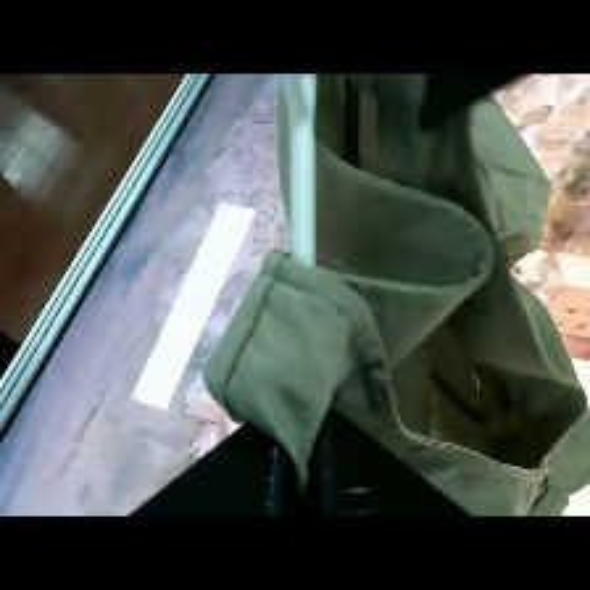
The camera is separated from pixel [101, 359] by 90.5 cm.
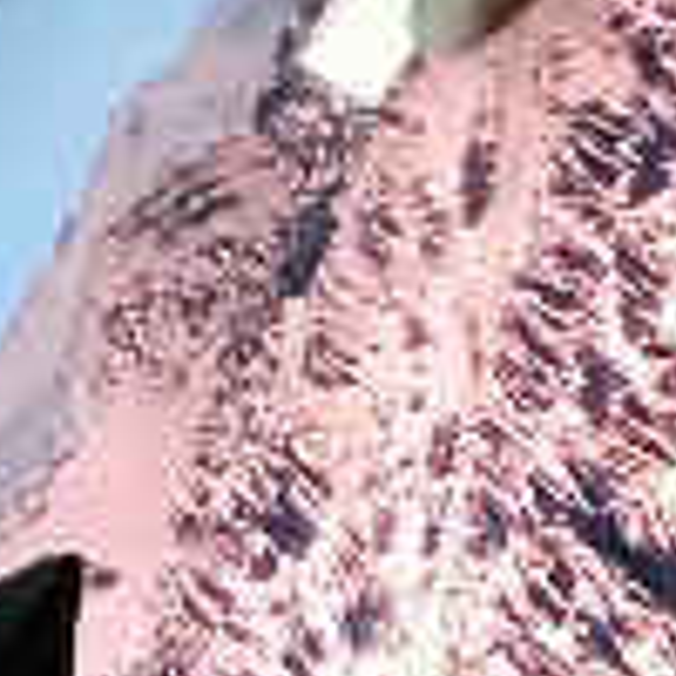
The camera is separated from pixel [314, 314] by 63.7 cm.
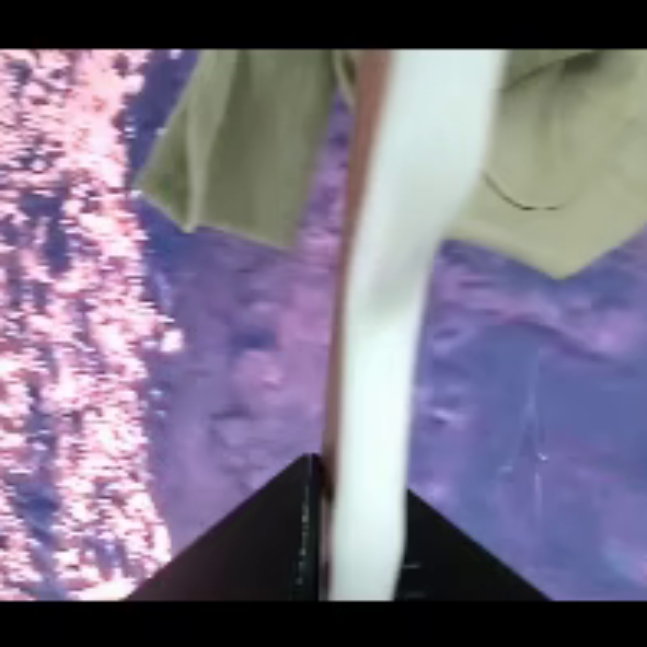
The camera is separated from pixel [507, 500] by 35.0 cm.
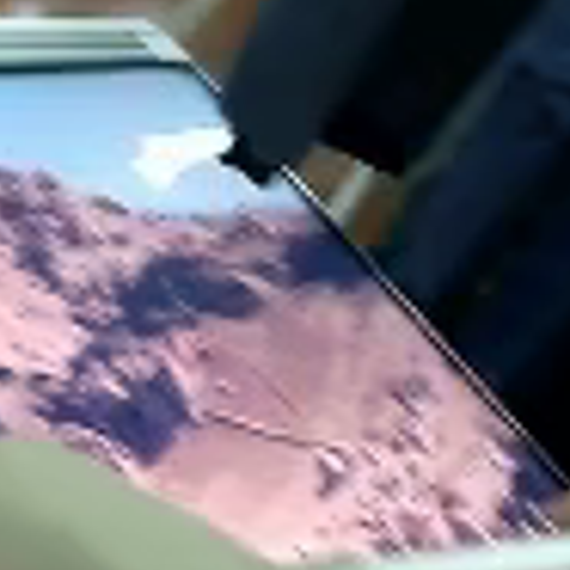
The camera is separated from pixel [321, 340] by 118.7 cm.
